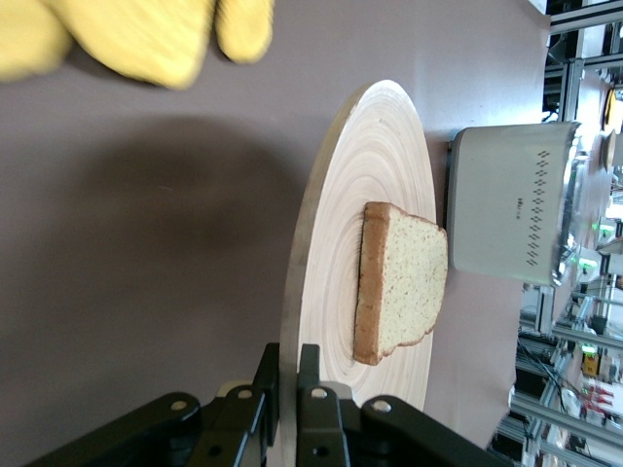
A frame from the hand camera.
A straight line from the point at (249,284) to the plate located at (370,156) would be one hundred fifty-seven millimetres long.
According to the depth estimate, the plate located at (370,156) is two hundred fifty-one millimetres from the camera.
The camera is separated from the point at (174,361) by two hundred eighty-six millimetres.
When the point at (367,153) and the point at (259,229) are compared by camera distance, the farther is the point at (259,229).
